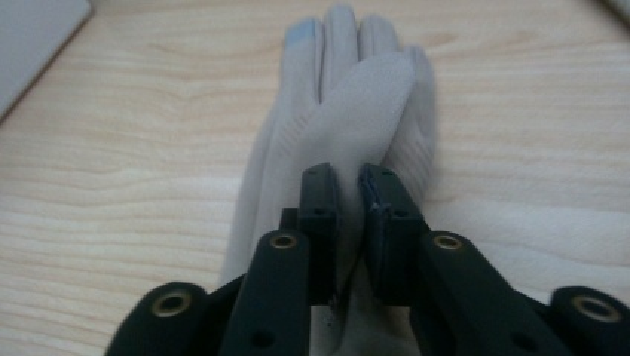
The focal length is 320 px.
Between the point at [488, 80] and the point at [336, 203], the one that comes first in depth is the point at [336, 203].
From where the picture was taken, the point at [91, 313] is about 13 cm away.
Between the point at [241, 214] and the point at [308, 33], the nearer to the camera turns out to be the point at [241, 214].
The camera is separated from the point at [167, 226] by 14 cm.
The distance from the point at [91, 313] to the point at [508, 100] is 20 cm.
The picture puts the point at [508, 100] at a depth of 14 cm.
